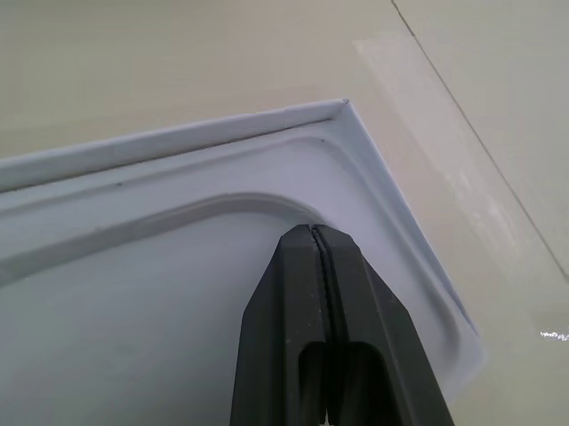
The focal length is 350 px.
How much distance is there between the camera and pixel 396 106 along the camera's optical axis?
0.176 meters

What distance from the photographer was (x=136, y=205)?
8.7 centimetres

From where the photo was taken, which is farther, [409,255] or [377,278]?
[409,255]

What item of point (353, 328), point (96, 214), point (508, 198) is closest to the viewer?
point (353, 328)

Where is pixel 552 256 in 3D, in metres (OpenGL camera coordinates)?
(0.143, -0.023, -0.182)

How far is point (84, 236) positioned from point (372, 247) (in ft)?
0.268

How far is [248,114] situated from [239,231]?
0.115 ft

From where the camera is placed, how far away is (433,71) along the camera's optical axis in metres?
0.202

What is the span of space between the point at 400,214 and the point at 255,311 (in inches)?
2.91

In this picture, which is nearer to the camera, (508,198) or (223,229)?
(223,229)

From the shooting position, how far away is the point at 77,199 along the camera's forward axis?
0.273 ft

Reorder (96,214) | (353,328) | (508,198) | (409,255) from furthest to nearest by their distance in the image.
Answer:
(508,198) > (409,255) > (96,214) > (353,328)

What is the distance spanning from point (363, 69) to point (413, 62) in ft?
0.139

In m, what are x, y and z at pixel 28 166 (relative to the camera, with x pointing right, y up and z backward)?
(-0.056, 0.010, -0.078)

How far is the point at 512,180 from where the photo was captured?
0.632 ft

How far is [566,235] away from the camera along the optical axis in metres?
0.194

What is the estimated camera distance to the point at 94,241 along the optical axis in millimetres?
82

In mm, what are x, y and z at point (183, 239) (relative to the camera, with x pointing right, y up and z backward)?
(-25, -7, -90)

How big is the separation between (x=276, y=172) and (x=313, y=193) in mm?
13

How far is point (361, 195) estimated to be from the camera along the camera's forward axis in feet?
0.392

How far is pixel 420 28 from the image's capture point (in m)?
0.214

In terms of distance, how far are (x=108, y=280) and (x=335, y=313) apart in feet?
0.176

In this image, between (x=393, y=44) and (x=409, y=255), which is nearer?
(x=409, y=255)
